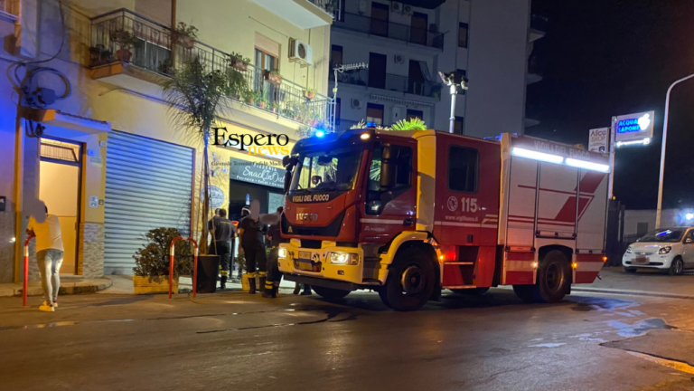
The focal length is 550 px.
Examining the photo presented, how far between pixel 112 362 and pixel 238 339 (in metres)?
1.53

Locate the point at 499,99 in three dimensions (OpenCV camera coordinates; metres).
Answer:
(9.74, -6.15, 35.12)

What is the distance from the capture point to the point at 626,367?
582 centimetres

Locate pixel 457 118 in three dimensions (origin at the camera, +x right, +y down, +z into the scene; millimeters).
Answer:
(6934, -4839, 34406)

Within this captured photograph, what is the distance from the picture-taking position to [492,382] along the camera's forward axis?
505 centimetres

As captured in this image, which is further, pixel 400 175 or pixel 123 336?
pixel 400 175

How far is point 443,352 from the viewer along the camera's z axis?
6234 millimetres

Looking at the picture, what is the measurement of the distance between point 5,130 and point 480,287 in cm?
946

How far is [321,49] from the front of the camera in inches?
784

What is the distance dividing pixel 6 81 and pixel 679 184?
40323mm

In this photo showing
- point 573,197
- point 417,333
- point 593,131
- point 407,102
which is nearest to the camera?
point 417,333

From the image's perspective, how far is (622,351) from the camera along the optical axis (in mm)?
6551

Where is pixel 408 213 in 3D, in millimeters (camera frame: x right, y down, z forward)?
(1013, 288, 8992)

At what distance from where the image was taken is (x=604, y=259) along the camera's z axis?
12.1m

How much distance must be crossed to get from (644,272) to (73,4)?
65.1 feet

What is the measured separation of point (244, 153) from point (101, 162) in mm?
4719

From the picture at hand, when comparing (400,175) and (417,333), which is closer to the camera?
(417,333)

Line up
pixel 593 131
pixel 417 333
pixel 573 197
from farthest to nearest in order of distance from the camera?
pixel 593 131
pixel 573 197
pixel 417 333

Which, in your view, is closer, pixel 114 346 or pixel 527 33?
pixel 114 346

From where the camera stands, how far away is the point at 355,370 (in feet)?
17.4

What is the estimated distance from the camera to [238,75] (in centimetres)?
1305

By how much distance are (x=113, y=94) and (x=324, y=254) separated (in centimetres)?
697

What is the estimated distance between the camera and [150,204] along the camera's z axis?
13664mm
